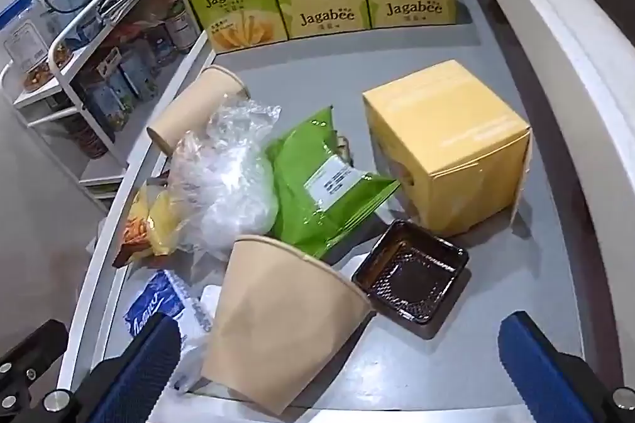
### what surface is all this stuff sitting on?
a smooth grey tabletop

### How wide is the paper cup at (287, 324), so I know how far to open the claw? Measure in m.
0.07m

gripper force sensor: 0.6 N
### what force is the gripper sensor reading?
The gripper force sensor reads 0.6 N.

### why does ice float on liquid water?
Ice floats because it is less dense than liquid water.

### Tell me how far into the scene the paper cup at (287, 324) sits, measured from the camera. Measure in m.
0.20m

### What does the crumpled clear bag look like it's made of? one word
Plastic

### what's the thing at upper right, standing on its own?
It's a yellow box.

